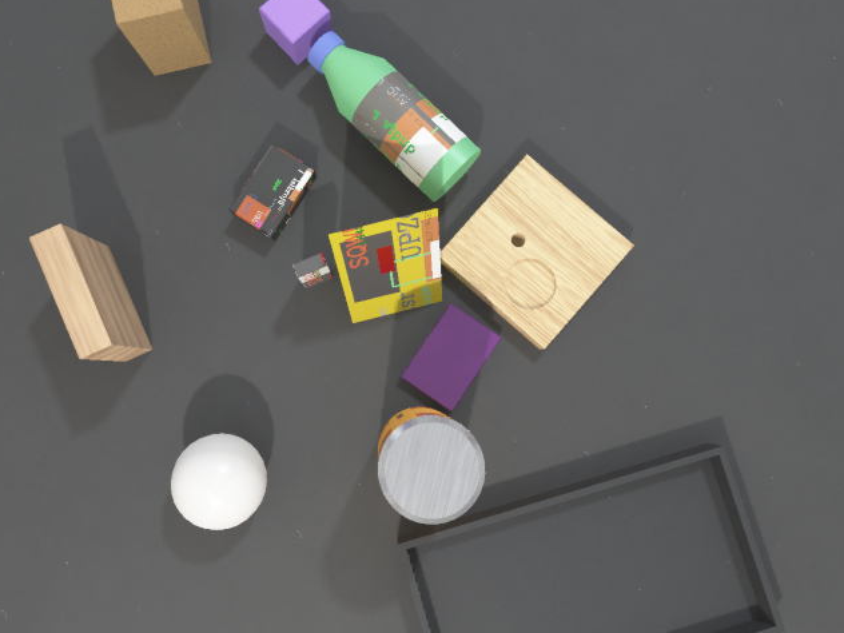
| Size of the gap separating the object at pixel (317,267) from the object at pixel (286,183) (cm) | 3.5 |
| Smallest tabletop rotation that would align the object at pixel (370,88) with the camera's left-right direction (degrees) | 44 |
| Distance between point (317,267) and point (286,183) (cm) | 8.7 |
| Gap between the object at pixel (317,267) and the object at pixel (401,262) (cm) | 0.7 |
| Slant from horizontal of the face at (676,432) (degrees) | 0 |
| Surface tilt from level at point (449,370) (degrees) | 0 |
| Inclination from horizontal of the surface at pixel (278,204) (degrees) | 0 |
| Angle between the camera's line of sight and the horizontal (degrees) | 84 |
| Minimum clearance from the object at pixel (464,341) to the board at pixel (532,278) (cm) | 1.4 |
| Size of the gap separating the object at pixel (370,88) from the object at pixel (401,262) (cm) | 2.5 |
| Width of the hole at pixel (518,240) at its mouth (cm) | 1.1 |
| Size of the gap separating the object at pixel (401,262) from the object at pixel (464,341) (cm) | 0.6 |
